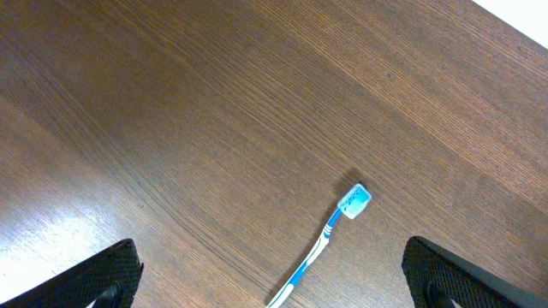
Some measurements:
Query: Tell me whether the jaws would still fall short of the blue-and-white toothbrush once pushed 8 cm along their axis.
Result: yep
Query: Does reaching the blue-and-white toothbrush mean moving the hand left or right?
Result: right
